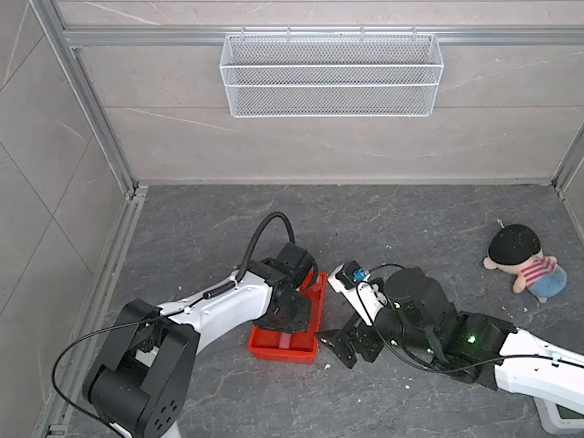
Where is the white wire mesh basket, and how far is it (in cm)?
(407, 82), 90.0 cm
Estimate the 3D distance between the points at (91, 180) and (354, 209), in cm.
64.9
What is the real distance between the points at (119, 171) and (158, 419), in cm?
90.2
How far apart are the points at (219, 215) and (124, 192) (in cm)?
30.7
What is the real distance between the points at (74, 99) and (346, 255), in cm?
71.7
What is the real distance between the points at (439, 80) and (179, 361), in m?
0.706
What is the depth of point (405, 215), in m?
1.172
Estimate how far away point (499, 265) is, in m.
1.028
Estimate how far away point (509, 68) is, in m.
1.012
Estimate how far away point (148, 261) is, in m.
1.077
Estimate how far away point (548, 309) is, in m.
0.996
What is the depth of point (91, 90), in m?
1.026
